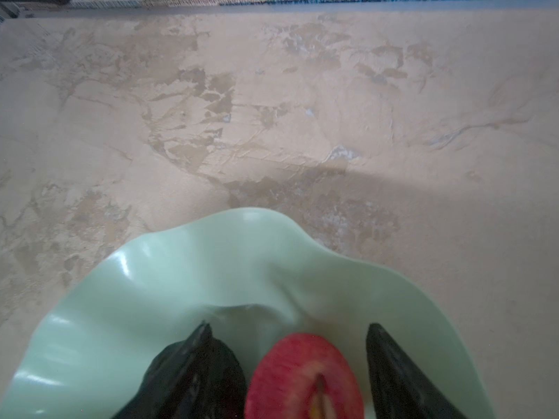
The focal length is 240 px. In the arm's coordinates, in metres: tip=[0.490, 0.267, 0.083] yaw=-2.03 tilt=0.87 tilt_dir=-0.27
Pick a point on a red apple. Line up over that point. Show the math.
Red apple: at (303, 384)
Where the gripper would land: (293, 337)
Offset right in the picture ≈ 0.004 m
Offset up in the picture ≈ -0.016 m
Picture right, in the arm's axes = (cos(yaw), sin(yaw)) = (cos(-2.03), sin(-2.03)) = (-0.443, -0.896)
Picture up, in the arm's axes = (-sin(yaw), cos(yaw)) = (0.896, -0.443)
Move = offset right × picture right + offset up × picture up = 0.004 × (-0.443, -0.896) + (-0.016) × (0.896, -0.443) = (-0.016, 0.004) m
New position = tip + move = (0.490, 0.267) + (-0.016, 0.004) = (0.474, 0.271) m
Distance to move = √((-0.016)² + 0.004²) = 0.016 m
Already lined up (within 0.02 m)? 0.016 < 0.02, so yes
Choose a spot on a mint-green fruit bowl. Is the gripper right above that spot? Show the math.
Mint-green fruit bowl: at (236, 269)
Where the gripper would land: (293, 337)
Offset right in the picture ≈ -0.030 m
Offset up in the picture ≈ 0.030 m
Picture right, in the arm's axes = (cos(yaw), sin(yaw)) = (cos(-2.03), sin(-2.03)) = (-0.443, -0.896)
Picture up, in the arm's axes = (-sin(yaw), cos(yaw)) = (0.896, -0.443)
Move = offset right × picture right + offset up × picture up = -0.030 × (-0.443, -0.896) + 0.030 × (0.896, -0.443) = (0.040, 0.014) m
New position = tip + move = (0.490, 0.267) + (0.040, 0.014) = (0.530, 0.281) m
Distance to move = √(0.040² + 0.014²) = 0.042 m
Lined up (within 0.02 m)? 0.042 ≥ 0.02, so no
